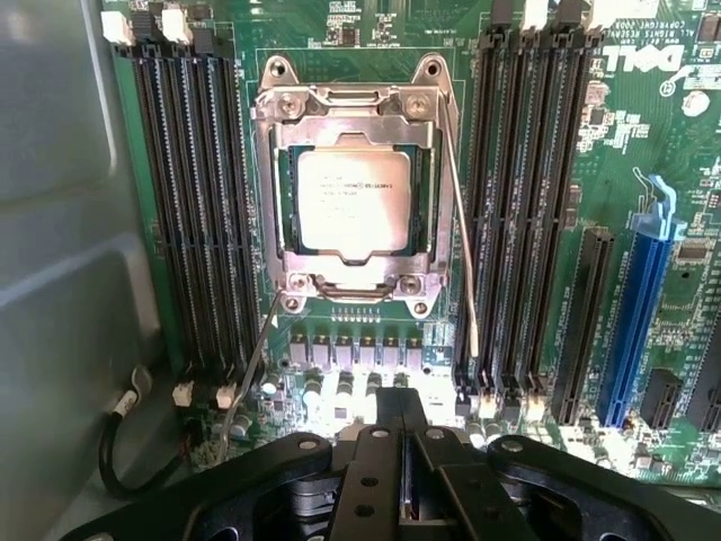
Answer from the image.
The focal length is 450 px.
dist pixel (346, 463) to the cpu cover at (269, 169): 11.4 centimeters
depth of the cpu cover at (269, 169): 17.2 centimeters
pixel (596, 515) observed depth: 8.4 centimeters
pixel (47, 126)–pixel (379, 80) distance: 11.0 centimeters
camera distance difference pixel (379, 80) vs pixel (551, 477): 6.8 centimeters
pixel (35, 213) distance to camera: 13.4 centimeters
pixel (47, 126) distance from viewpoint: 13.8 centimeters
